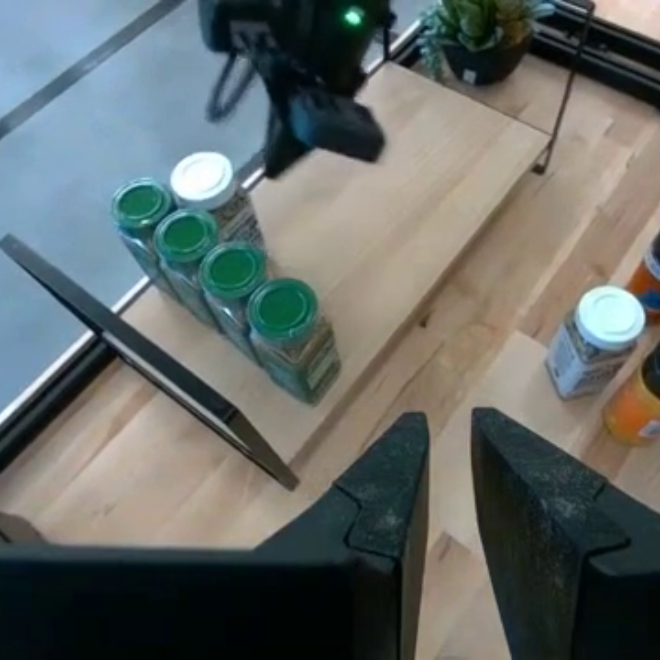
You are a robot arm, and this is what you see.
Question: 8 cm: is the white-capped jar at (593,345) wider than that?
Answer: no

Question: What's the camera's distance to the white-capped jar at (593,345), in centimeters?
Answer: 41.2 cm

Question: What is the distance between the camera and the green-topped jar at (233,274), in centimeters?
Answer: 38.2 cm

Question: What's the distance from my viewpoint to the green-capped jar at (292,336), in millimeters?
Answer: 360 mm

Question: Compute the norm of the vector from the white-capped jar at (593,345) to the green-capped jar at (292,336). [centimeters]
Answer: 20.7 cm

